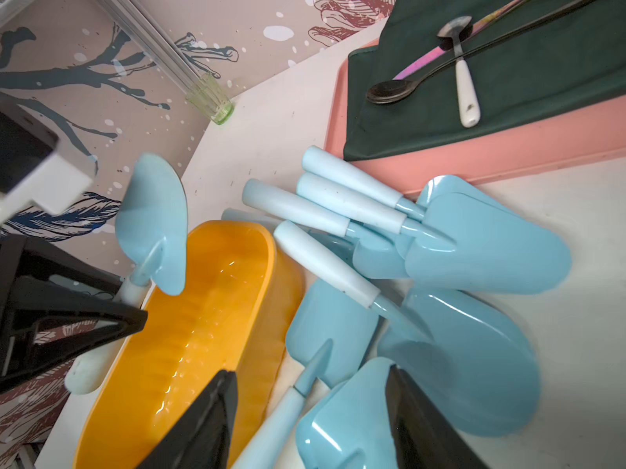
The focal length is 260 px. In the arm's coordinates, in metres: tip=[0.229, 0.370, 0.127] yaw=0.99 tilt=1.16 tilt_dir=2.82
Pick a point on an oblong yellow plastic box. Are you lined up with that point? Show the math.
Oblong yellow plastic box: pixel (217, 328)
Where the gripper would land if it went straight down: (400, 407)
Offset right in the image ≈ -0.193 m
Offset up in the image ≈ 0.079 m
Image right, in the arm's axes = (cos(yaw), sin(yaw)) = (cos(0.99), sin(0.99)) = (0.549, 0.836)
Image up, in the arm's axes = (-sin(yaw), cos(yaw)) = (-0.836, 0.549)
Move = offset right × image right + offset up × image up = -0.193 × (0.549, 0.836) + 0.079 × (-0.836, 0.549) = (-0.172, -0.118) m
Target = tip + move = (0.229, 0.370) + (-0.172, -0.118) = (0.057, 0.252) m
Distance to move = √((-0.172)² + (-0.118)²) = 0.209 m
Lined up (within 0.02 m)? 0.209 ≥ 0.02, so no
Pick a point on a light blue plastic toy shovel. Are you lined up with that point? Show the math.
Light blue plastic toy shovel: pixel (152, 217)
Where the gripper would land if it went straight down: (400, 407)
Offset right in the image ≈ -0.119 m
Offset up in the image ≈ 0.103 m
Image right, in the arm's axes = (cos(yaw), sin(yaw)) = (cos(0.99), sin(0.99)) = (0.549, 0.836)
Image up, in the arm's axes = (-sin(yaw), cos(yaw)) = (-0.836, 0.549)
Move = offset right × image right + offset up × image up = -0.119 × (0.549, 0.836) + 0.103 × (-0.836, 0.549) = (-0.151, -0.043) m
Target = tip + move = (0.229, 0.370) + (-0.151, -0.043) = (0.078, 0.327) m
Distance to move = √((-0.151)² + (-0.043)²) = 0.157 m
Lined up (within 0.02 m)? 0.157 ≥ 0.02, so no
